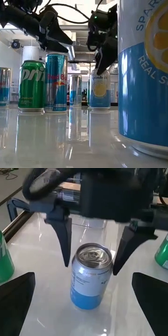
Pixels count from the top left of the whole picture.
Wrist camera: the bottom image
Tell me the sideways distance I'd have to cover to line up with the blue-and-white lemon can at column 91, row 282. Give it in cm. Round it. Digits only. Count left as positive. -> -2
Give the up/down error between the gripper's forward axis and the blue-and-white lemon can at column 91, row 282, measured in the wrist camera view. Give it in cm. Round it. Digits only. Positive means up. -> -6
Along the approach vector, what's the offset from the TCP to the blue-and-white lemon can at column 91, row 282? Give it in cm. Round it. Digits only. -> 10
